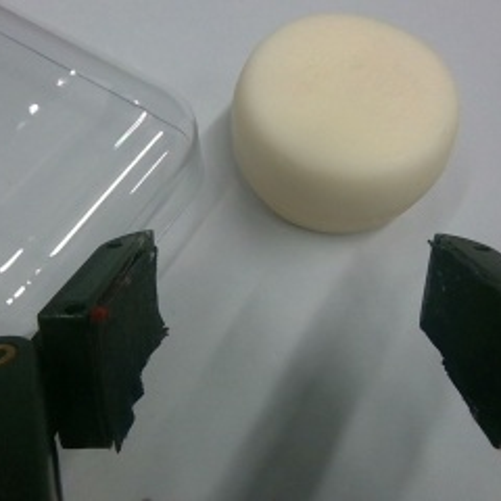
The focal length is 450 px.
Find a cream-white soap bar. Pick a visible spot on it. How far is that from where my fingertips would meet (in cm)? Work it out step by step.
Where the fingertips would meet: at (289, 280), depth ≈ 11.4 cm
Cream-white soap bar: at (347, 105), depth ≈ 12.2 cm
Forward = object depth − fingertip depth = 12.2 − 11.4 = 0.8 cm
Right of the fingertips ≈ 1.7 cm
Down from the fingertips ≈ -4.7 cm
Total distance = √(forward² + right² + down²) = √(0.8² + 1.7² + (-4.7)²) = 5.1 cm
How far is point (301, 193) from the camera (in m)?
0.121
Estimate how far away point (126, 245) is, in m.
0.093
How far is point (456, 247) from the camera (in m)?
0.091
